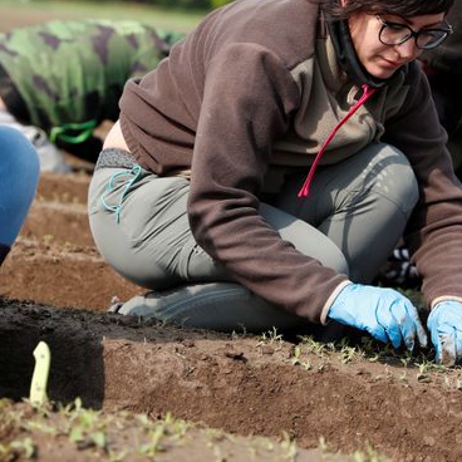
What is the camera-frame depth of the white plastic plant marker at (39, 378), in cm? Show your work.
Edge pixels: (42, 341), (37, 406)
Actual span parallel to the image plane ≈ 13.9 cm
Span in pixels = sqrt((42 - 37)^2 + (406 - 341)^2) = 65 px
Focal length ≈ 1120 px
Depth = focal length * actual span / span in pixels = 1120 * 13.9 / 65 = 239.5 cm
